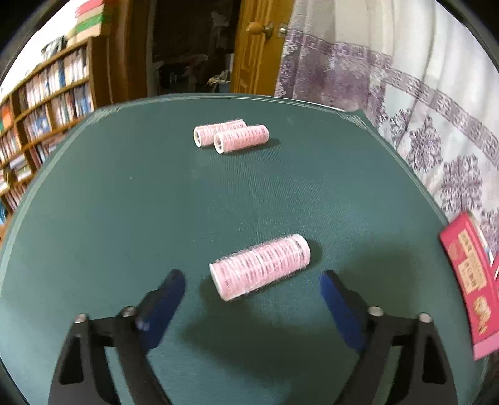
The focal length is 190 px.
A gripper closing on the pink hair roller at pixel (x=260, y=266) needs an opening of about 0.029 m.
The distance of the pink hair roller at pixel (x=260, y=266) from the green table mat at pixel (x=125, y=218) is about 0.136 m.
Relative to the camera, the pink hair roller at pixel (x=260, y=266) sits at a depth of 0.125 m.
